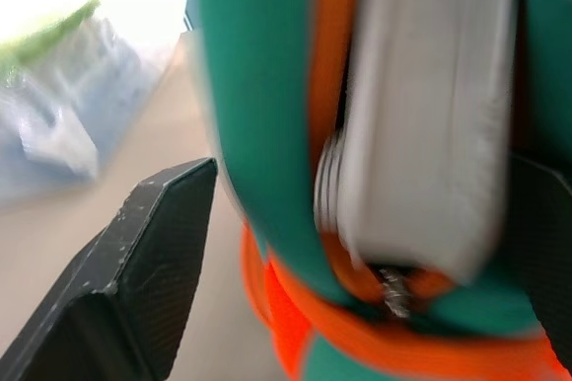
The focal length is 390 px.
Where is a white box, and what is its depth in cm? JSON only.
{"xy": [424, 96], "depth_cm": 7.1}
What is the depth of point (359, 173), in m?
0.074
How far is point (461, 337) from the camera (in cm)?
9.0
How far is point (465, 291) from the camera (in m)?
0.083
